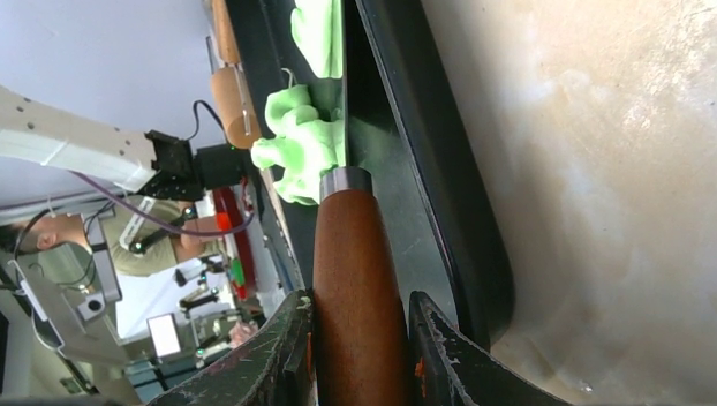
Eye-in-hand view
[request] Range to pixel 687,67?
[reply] It's roughly 7.9 centimetres from the lens.
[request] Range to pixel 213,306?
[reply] It's roughly 339.0 centimetres from the lens.
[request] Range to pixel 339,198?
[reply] It's roughly 15.8 centimetres from the lens.
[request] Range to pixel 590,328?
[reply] It's roughly 11.3 centimetres from the lens.
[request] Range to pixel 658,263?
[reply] It's roughly 9.1 centimetres from the lens.
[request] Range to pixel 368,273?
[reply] It's roughly 13.6 centimetres from the lens.
